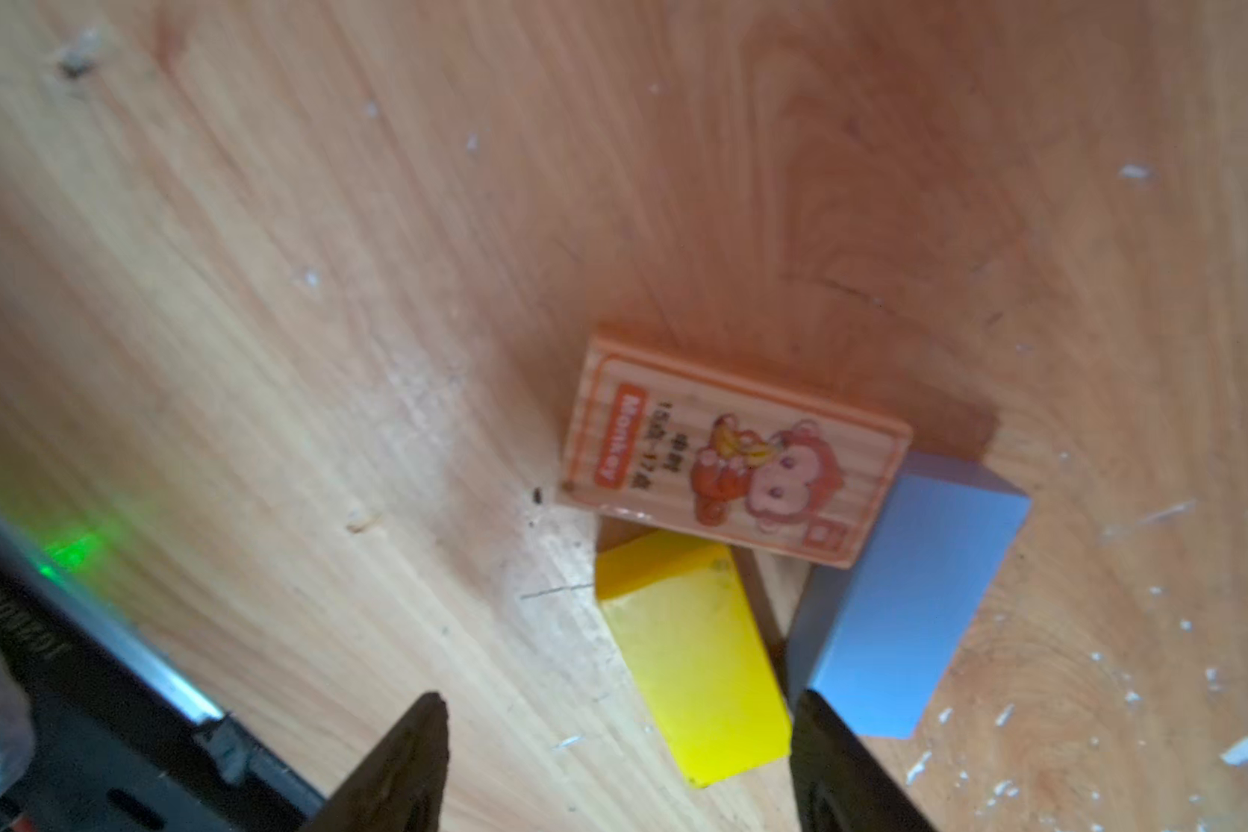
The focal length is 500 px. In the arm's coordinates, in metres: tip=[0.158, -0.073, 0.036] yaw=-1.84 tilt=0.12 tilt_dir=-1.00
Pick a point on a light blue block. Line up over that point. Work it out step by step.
Light blue block: at (886, 613)
Where the gripper would land: (614, 669)
Gap right in the image ≈ 0.056 m
Gap up in the image ≈ 0.010 m
Image right, in the arm's axes = (cos(yaw), sin(yaw)) = (cos(-1.84), sin(-1.84)) = (-0.266, -0.964)
Image up, in the arm's axes = (-sin(yaw), cos(yaw)) = (0.964, -0.266)
Move = gap right · image right + gap up · image up = 0.056 · (-0.266, -0.964) + 0.010 · (0.964, -0.266) = (-0.005, -0.057) m
Target = tip + move = (0.158, -0.073) + (-0.005, -0.057) = (0.153, -0.130) m
Length of the move = √((-0.005)² + (-0.057)²) = 0.057 m
Lined up to begin with (within 0.02 m)? 0.057 ≥ 0.02, so no
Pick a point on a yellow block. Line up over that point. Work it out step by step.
Yellow block: at (666, 583)
Where the gripper would land: (614, 669)
Gap right in the image ≈ 0.010 m
Gap up in the image ≈ 0.019 m
Image right, in the arm's axes = (cos(yaw), sin(yaw)) = (cos(-1.84), sin(-1.84)) = (-0.266, -0.964)
Image up, in the arm's axes = (-sin(yaw), cos(yaw)) = (0.964, -0.266)
Move = gap right · image right + gap up · image up = 0.010 · (-0.266, -0.964) + 0.019 · (0.964, -0.266) = (0.016, -0.015) m
Target = tip + move = (0.158, -0.073) + (0.016, -0.015) = (0.174, -0.088) m
Length of the move = √(0.016² + (-0.015)²) = 0.022 m
Lined up to begin with (within 0.02 m)? 0.022 ≥ 0.02, so no
